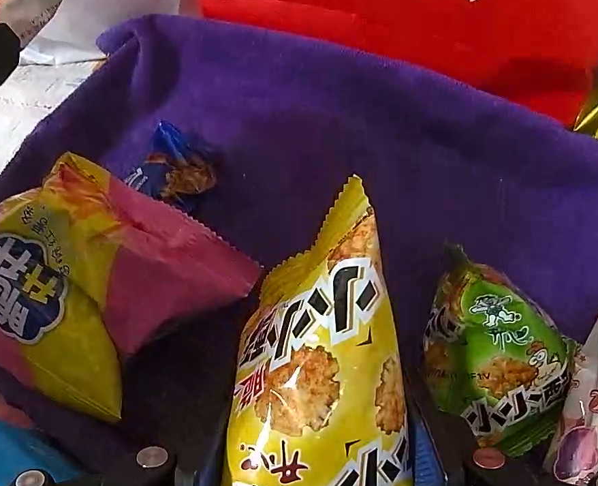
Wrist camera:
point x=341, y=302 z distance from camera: 0.08 m
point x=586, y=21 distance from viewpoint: 0.13 m
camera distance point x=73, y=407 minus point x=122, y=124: -0.09 m
